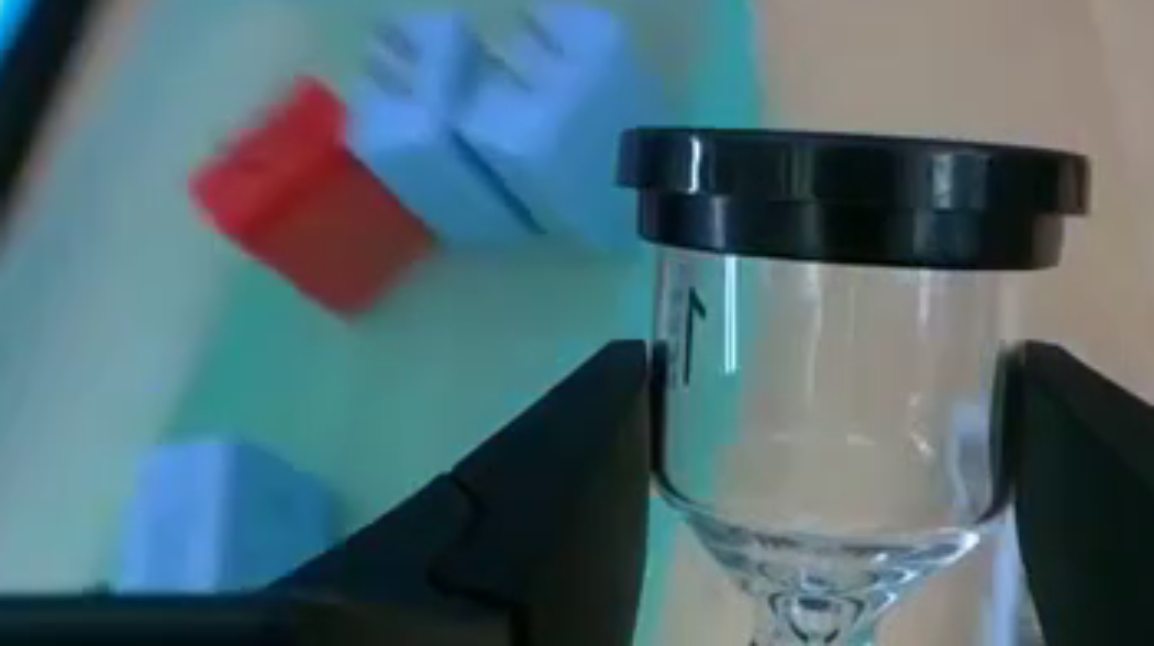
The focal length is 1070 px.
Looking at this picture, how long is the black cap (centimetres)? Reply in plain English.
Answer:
My estimate is 4.1 centimetres.
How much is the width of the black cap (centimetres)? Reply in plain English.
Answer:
About 1.1 centimetres across.
